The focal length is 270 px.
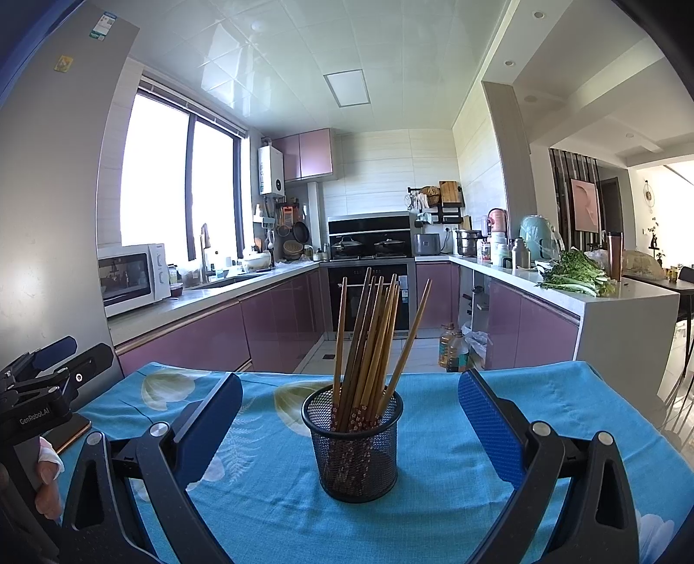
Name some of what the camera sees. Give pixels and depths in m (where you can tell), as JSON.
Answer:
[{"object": "black mesh cup", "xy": [355, 451]}, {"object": "microwave", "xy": [130, 277], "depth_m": 0.733}, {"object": "blue flowered tablecloth", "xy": [268, 499], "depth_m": 0.198}, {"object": "tiled kitchen floor", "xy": [425, 350], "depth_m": 2.221}]

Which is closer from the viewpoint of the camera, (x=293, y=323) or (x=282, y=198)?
(x=293, y=323)

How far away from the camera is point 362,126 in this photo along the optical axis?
2500 millimetres

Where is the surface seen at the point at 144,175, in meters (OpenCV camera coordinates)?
(-1.270, -0.777, 1.161)

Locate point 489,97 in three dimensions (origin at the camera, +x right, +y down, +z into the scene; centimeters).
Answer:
(104.5, -149.1, 132.3)

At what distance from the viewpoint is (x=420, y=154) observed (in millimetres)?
2622

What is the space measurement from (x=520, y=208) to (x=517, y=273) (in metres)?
0.861

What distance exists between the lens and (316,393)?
0.228 metres

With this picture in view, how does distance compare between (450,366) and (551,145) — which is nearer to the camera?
(450,366)

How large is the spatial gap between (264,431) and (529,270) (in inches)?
48.05

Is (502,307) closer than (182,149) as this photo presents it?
Yes

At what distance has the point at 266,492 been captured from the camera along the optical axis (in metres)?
0.207

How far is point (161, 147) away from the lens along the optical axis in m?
1.249

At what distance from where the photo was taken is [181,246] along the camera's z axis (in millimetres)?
1594

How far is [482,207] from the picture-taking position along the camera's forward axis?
203.4 cm

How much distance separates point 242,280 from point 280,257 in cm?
106.6

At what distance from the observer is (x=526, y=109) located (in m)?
1.712

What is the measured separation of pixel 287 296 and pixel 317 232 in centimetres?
133.5
